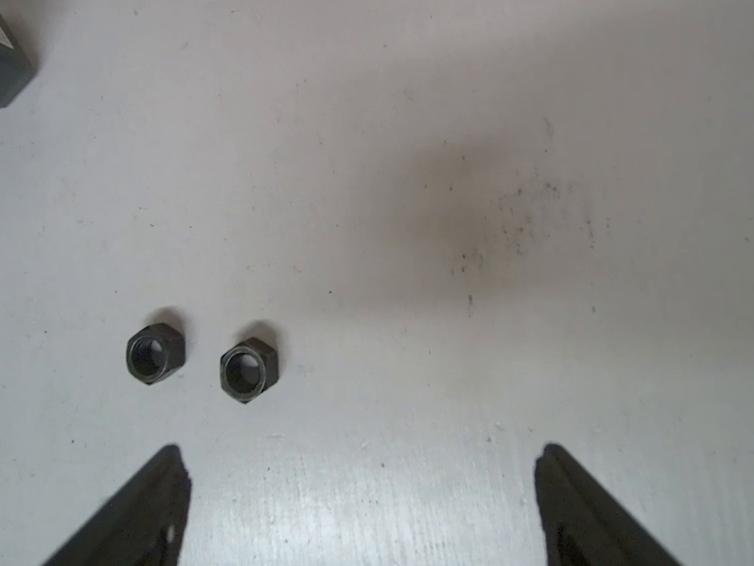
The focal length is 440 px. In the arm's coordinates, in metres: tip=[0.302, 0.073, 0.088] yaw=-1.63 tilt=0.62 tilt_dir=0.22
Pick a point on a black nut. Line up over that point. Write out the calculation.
Black nut: pixel (158, 346)
Where the gripper would land: (399, 390)
Offset right in the image ≈ -0.107 m
Offset up in the image ≈ 0.013 m
Image right, in the arm's axes = (cos(yaw), sin(yaw)) = (cos(-1.63), sin(-1.63)) = (-0.059, -0.998)
Image up, in the arm's axes = (-sin(yaw), cos(yaw)) = (0.998, -0.059)
Move = offset right · image right + offset up · image up = -0.107 · (-0.059, -0.998) + 0.013 · (0.998, -0.059) = (0.019, 0.106) m
Target = tip + move = (0.302, 0.073) + (0.019, 0.106) = (0.321, 0.179) m
Length of the move = √(0.019² + 0.106²) = 0.108 m
Lined up to begin with (within 0.02 m)? 0.108 ≥ 0.02, so no
